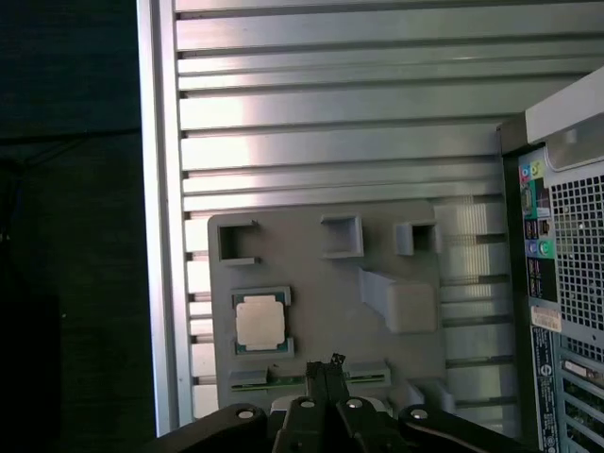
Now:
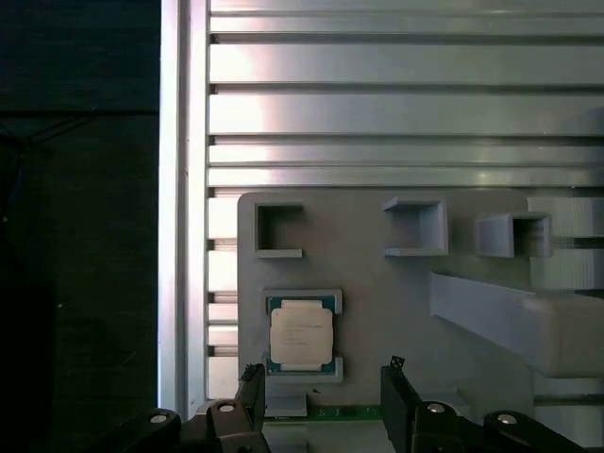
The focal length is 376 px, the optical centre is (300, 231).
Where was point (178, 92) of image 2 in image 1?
[157, 138]
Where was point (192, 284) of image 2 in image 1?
[175, 289]
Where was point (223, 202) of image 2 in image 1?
[196, 223]
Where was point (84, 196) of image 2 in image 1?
[81, 212]
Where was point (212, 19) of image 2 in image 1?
[180, 79]
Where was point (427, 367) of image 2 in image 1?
[361, 343]
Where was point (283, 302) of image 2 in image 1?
[245, 298]
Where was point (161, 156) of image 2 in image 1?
[146, 189]
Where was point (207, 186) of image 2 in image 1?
[183, 211]
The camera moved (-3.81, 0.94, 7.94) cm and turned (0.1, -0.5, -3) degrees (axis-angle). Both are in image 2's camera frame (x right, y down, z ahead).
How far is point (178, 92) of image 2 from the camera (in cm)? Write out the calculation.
Same point in image 1: (157, 138)
Lens distortion: small
With the camera's turn undone = (157, 138) rotated by (-0.1, 0.5, 3) degrees = (166, 132)
Disparity in y = 132 − 92 = 40 px
Pixels from centre = 132 − 231 = -99 px
Depth = (focal length × move down − pixels from centre × move ahead) / disparity = (376 × 0.94 − (-99) × 7.94) / 40 = (353.44 − (-786.06)) / 40 = 1139.5 / 40 = 28.5 cm
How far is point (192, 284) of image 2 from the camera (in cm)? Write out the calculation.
Same point in image 1: (175, 289)
Lens distortion: small
With the camera's turn undone = (175, 289) rotated by (-0.1, 0.5, 3) degrees = (176, 283)
Disparity in x = 176 − 192 = -16 px
Pixels from centre = 176 − 300 = -124 px
Depth = (focal length × move right − pixels from centre × move ahead) / disparity = (376 × (-3.81) − (-124) × 7.94) / (-16) = (-1432.56 − (-984.56)) / (-16) = -448 / (-16) = 28.0 cm
